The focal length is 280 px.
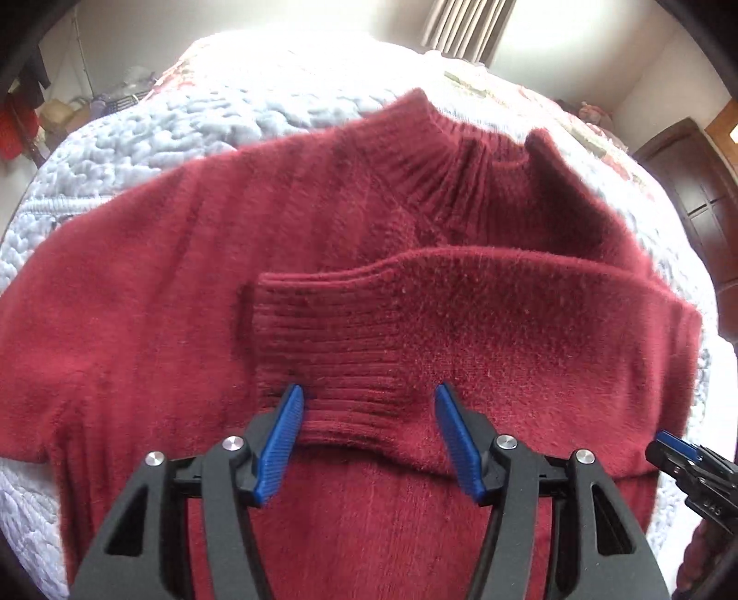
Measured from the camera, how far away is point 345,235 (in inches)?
5.28

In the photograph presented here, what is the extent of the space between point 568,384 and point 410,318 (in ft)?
0.300

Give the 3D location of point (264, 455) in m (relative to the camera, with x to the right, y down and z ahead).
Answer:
(-0.030, 0.041, 0.071)

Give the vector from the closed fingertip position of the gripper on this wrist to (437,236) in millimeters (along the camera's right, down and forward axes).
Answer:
(35, -75, 7)

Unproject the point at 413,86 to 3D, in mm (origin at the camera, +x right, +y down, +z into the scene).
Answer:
(121, -620, 578)

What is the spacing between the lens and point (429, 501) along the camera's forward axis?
0.107 m

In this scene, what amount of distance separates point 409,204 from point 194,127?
0.601ft

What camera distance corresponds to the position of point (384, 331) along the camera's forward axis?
0.115 m

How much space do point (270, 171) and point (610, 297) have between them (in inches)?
7.65

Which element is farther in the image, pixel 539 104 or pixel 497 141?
pixel 539 104

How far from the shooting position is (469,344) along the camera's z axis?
117 mm

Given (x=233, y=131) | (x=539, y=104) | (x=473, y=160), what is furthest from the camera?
(x=539, y=104)

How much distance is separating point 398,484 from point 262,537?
6.9cm

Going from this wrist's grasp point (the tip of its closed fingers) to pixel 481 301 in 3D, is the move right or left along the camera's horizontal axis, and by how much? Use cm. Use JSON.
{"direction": "right", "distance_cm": 4.8}

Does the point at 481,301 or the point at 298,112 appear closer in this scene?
the point at 481,301

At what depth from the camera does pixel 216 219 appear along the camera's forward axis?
0.420 feet

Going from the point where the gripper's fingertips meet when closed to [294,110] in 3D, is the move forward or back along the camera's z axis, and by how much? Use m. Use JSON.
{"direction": "forward", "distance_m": 0.027}

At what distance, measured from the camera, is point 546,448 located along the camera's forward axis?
10.8 centimetres

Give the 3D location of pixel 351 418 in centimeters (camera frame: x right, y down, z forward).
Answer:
(-0.7, 4.3, 11.2)

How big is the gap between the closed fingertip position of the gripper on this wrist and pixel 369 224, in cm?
8.0

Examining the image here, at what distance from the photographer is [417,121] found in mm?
139

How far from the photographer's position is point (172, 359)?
0.112 meters

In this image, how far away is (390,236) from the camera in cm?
13.6

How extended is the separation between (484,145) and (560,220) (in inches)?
2.37

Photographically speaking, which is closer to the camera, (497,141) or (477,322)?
(477,322)

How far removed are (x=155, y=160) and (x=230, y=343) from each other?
6.56 inches

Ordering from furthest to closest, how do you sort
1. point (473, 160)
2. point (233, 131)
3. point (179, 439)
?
1. point (233, 131)
2. point (473, 160)
3. point (179, 439)
